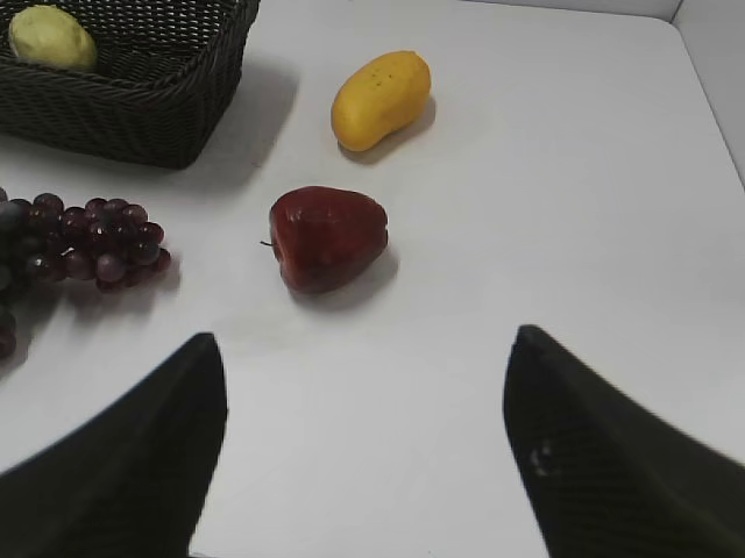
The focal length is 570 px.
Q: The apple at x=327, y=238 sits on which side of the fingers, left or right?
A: left
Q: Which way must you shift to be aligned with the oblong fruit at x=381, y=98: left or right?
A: right
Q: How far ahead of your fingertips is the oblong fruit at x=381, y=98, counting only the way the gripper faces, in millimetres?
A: 412 mm
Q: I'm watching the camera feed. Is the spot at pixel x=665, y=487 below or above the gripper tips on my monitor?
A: below
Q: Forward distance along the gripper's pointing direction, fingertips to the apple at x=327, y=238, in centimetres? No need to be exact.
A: 25 cm
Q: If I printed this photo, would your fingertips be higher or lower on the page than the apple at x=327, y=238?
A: lower
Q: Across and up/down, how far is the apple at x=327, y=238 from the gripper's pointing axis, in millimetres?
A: left by 23 mm, down by 72 mm
